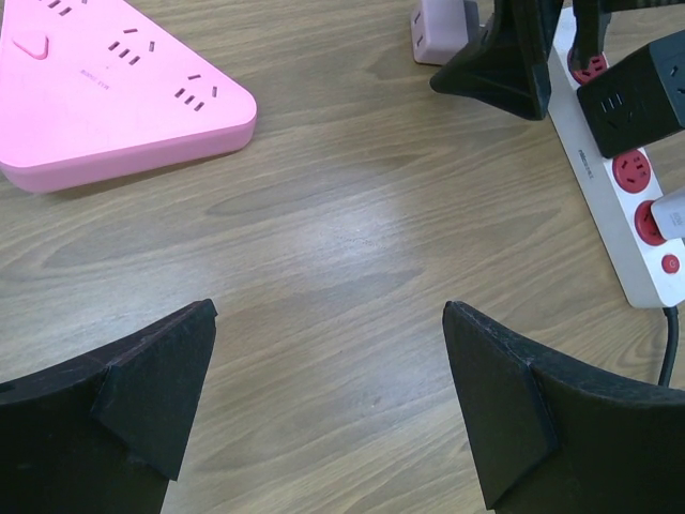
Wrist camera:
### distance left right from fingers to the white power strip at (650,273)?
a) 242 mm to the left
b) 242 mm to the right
b

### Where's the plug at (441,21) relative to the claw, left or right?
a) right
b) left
a

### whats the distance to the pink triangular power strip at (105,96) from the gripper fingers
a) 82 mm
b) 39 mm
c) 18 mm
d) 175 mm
d

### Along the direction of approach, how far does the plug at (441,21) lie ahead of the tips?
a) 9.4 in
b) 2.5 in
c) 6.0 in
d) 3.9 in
a

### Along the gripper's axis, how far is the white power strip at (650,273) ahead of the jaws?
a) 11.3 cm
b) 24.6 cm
a

